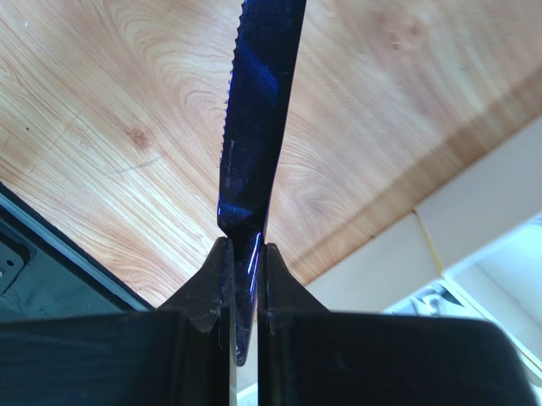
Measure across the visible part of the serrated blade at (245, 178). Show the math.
Actual size ≈ 1.9 cm
Edge pixels: (219, 174), (273, 183)
Size in the image = √((273 − 219)² + (183 − 174)²) = 55 px
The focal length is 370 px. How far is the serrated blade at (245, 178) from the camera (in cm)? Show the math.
Depth = focal length × actual size / size in the image = 370 × 1.9 / 55 = 12.8 cm
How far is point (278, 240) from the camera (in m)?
0.27
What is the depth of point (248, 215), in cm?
13.4
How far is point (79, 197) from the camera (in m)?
0.28
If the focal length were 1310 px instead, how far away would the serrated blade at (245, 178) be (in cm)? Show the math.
Depth = focal length × actual size / size in the image = 1310 × 1.9 / 55 = 45.3 cm
